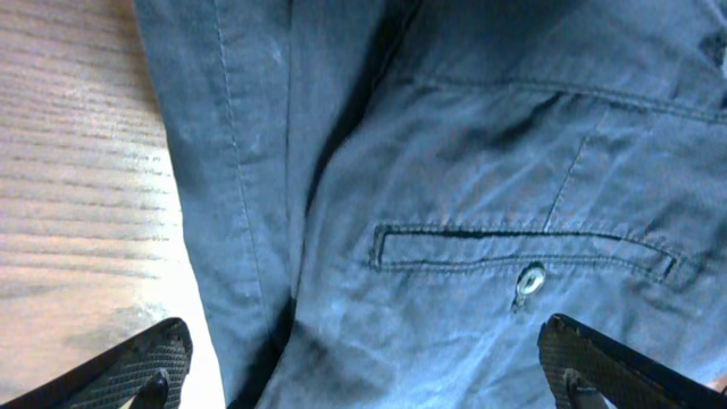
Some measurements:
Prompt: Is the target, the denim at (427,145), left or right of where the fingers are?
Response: right

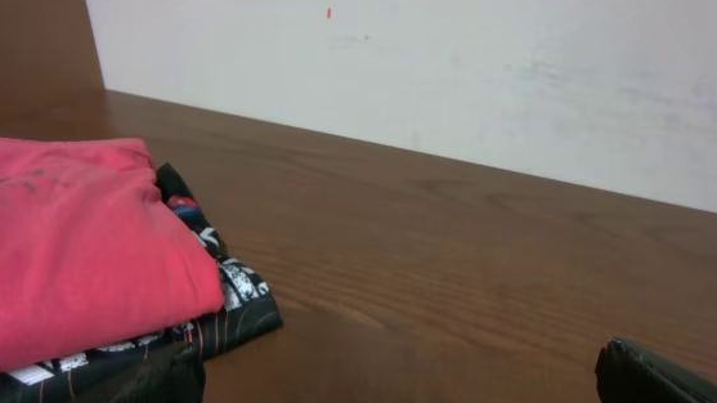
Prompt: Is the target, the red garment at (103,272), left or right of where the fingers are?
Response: left

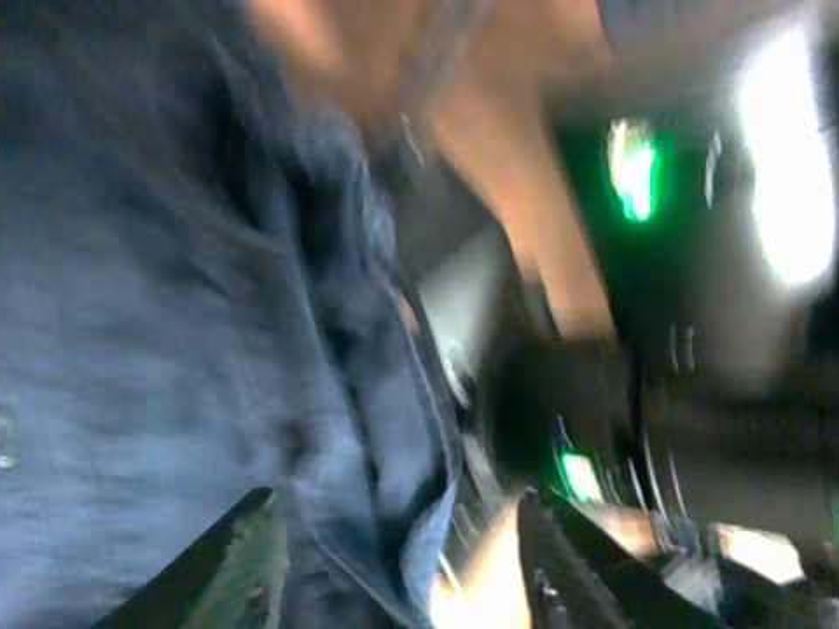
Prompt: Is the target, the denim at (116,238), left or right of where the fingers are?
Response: left

